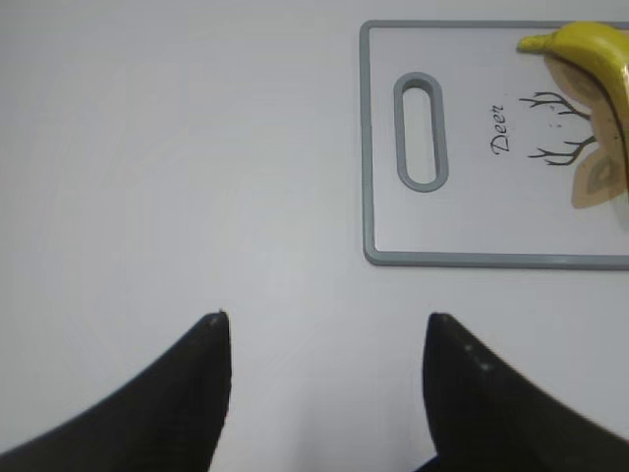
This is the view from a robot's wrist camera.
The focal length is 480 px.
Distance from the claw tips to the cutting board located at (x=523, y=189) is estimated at 30.7 centimeters.
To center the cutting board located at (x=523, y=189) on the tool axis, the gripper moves 15.6 centimeters to the right and 3.6 centimeters down.
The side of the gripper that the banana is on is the right.
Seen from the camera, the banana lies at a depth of 39.4 centimeters.
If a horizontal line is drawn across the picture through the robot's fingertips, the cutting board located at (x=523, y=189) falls above it.
